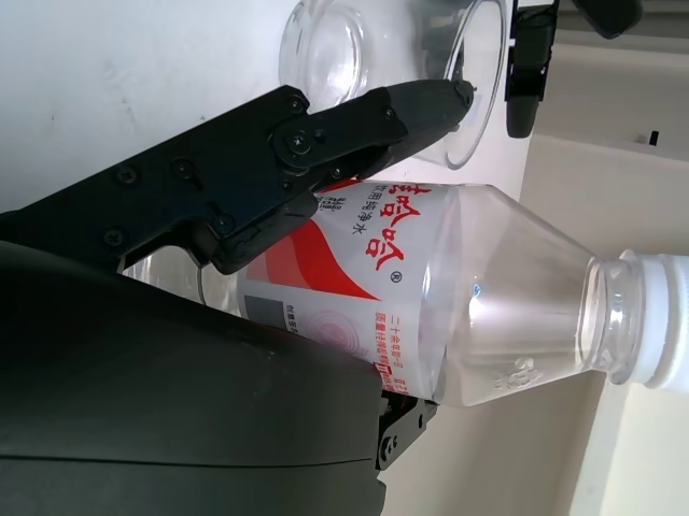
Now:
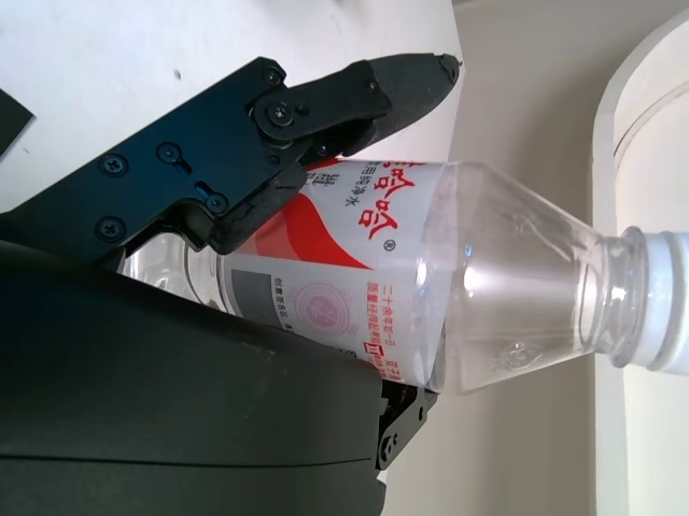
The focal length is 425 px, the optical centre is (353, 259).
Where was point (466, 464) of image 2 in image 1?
out of view
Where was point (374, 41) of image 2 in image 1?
[445, 179]
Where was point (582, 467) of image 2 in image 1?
out of view
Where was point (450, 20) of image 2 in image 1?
[524, 153]
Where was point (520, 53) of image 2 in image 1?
[582, 206]
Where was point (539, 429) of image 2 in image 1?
out of view
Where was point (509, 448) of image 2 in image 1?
out of view
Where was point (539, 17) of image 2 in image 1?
[612, 179]
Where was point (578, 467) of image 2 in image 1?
out of view
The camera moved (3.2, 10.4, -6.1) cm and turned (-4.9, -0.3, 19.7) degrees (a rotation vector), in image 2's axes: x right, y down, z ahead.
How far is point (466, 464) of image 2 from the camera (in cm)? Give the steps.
Same point in image 1: out of view, so can't triangulate
Depth: about 64.1 cm
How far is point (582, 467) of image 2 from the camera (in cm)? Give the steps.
Same point in image 1: out of view, so can't triangulate
Depth: about 60.4 cm
